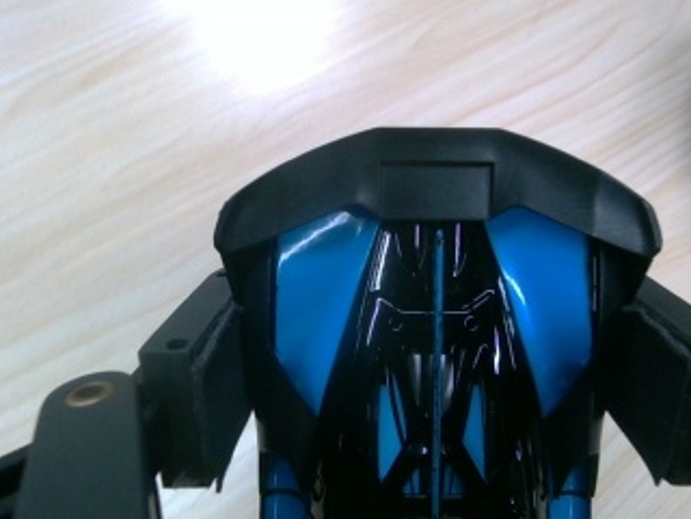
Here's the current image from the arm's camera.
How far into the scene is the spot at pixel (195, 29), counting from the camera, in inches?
Close to 9.7 in.
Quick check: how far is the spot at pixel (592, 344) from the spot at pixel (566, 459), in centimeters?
2.0 cm or so.
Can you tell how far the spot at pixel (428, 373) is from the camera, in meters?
I'd estimate 0.077 m.
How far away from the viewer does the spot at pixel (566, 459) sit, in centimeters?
I'd estimate 7.6 cm.
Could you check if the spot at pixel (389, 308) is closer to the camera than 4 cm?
no
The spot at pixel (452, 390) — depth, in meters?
The camera is 0.077 m from the spot at pixel (452, 390).
